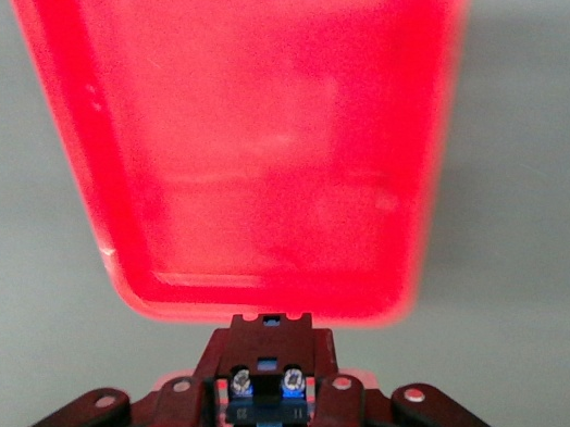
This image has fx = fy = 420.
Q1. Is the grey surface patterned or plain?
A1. Plain

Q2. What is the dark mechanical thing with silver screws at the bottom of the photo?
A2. A robot gripper

Q3. Is the red tray located at (255, 142) more distant from the camera than 19 cm?
A3. yes

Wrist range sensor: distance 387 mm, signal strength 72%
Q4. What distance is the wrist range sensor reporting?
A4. 387 mm

Q5. Figure out whether pixel (380, 126) or pixel (119, 327) is nearer the camera.
A5. Comparing pixel (119, 327) and pixel (380, 126), the smaller distance from the camera belongs to pixel (380, 126).

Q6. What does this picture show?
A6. A bright red tray with rounded corners lies on a plain grey surface, with a dark robot gripper at the bottom edge of the view.

